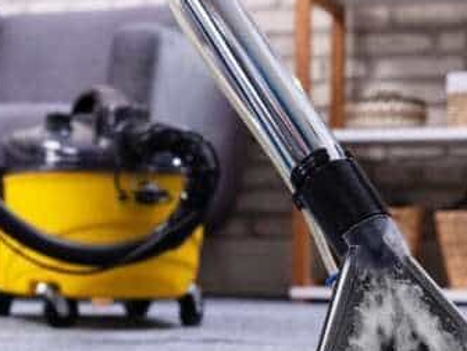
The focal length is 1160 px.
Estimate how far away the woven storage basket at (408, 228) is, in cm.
285.0
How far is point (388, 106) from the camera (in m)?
2.86
